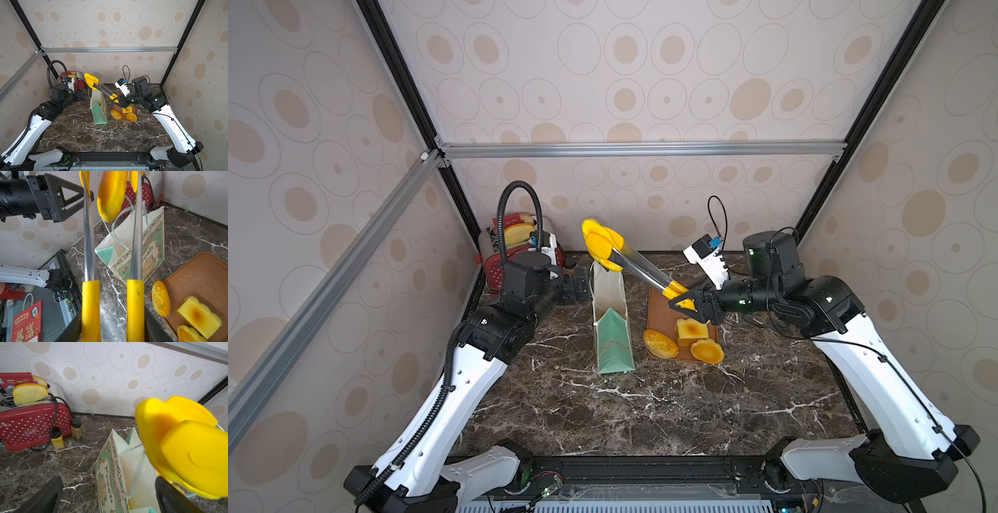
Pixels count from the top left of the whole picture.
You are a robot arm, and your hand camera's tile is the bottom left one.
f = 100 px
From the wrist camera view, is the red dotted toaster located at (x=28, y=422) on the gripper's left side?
Yes
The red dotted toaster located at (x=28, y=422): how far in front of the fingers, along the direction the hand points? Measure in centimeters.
Roughly 24.1 cm
